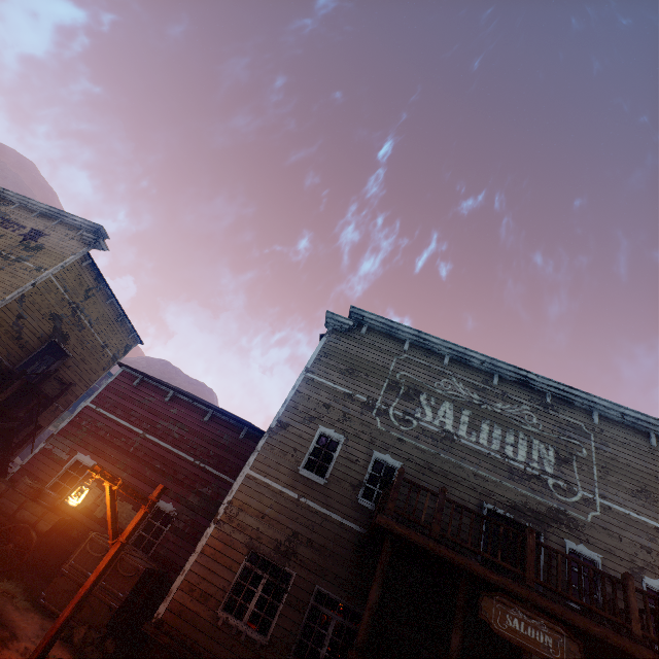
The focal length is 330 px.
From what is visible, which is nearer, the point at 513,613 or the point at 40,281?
the point at 513,613

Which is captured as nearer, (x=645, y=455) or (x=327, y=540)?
(x=327, y=540)

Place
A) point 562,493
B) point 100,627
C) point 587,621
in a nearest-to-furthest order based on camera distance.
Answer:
point 587,621
point 100,627
point 562,493

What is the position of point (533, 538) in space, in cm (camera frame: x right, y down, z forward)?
(429, 438, 692)

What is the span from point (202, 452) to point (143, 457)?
7.38 ft

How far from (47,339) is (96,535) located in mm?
12762

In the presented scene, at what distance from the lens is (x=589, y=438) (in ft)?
38.9

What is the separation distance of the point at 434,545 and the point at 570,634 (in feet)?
8.47

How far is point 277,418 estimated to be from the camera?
11.5 meters

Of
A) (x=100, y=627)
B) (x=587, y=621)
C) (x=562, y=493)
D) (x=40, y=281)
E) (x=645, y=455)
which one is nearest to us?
(x=587, y=621)

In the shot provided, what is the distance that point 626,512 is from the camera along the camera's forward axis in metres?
10.3

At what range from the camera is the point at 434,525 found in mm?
6934

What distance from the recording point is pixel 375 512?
8.84m

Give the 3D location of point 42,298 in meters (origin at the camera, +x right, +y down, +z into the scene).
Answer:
(-14.51, -1.59, 16.67)

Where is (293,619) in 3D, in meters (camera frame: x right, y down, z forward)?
(-0.88, 7.21, 8.20)

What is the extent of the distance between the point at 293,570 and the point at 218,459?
5803 mm

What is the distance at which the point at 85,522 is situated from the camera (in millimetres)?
11617

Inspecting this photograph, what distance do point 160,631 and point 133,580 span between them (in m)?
1.94

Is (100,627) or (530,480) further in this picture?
(530,480)

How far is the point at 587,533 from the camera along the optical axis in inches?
389

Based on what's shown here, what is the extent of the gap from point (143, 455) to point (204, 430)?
2391 mm

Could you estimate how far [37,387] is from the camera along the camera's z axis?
15953mm

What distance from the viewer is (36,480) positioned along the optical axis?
12.4 meters
